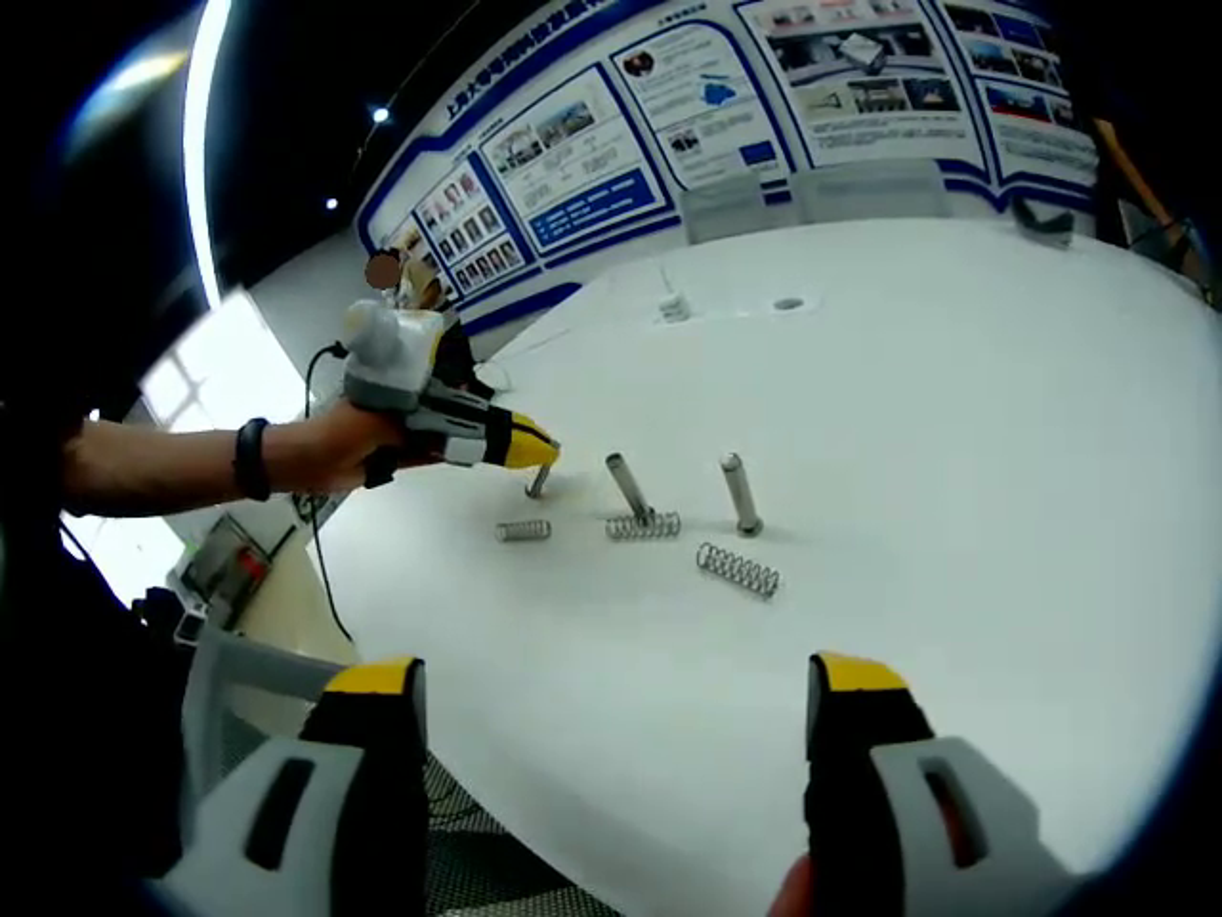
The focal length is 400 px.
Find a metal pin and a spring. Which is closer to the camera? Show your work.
Metal pin: at (736, 476), depth ≈ 21.2 cm
Spring: at (663, 524), depth ≈ 27.7 cm
Comparison: 21.2 < 27.7
Answer: metal pin
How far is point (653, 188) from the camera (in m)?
1.89
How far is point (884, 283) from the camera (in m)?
0.41
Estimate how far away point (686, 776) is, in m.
0.15
